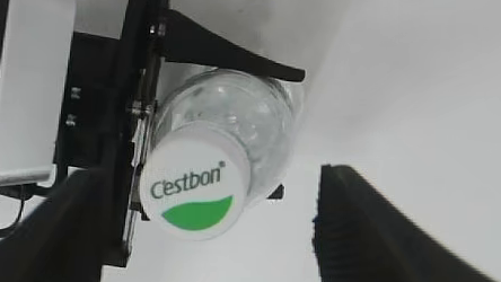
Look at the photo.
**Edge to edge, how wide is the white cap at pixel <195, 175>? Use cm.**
3.1 cm.

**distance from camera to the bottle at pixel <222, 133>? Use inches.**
6.5 in.

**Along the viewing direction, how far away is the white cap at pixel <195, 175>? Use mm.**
162 mm.

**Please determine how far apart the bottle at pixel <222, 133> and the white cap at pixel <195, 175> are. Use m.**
0.015 m.

